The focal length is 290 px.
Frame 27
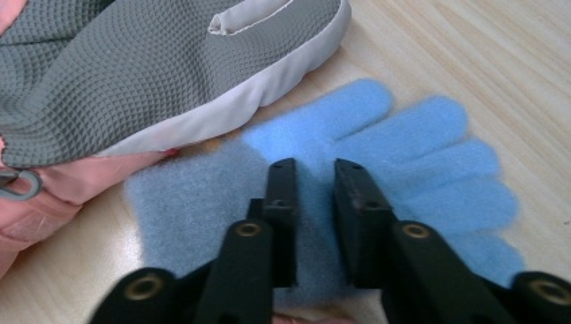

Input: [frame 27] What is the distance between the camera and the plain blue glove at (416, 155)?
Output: approximately 115 millimeters
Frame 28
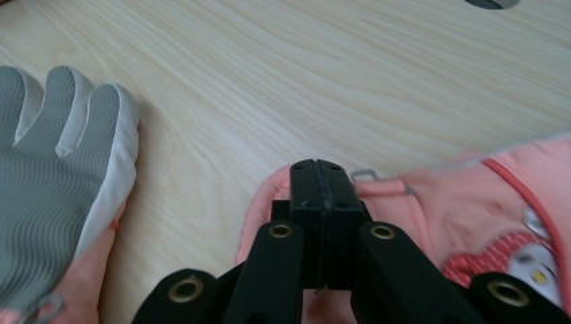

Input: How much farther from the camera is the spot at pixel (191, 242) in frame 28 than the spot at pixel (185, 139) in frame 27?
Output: 45 millimeters
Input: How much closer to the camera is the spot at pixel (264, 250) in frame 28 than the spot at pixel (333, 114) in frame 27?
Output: 53 millimeters
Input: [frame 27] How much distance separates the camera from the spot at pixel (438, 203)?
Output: approximately 110 millimeters
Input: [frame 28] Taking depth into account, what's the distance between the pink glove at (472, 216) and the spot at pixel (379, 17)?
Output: approximately 171 millimeters
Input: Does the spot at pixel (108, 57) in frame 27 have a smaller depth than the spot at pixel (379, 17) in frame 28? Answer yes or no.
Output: yes
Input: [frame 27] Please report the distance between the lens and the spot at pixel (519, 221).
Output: approximately 109 millimeters
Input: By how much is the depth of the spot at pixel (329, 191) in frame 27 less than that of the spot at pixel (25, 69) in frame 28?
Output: 121 millimeters
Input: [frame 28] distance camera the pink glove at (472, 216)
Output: approximately 125 millimeters
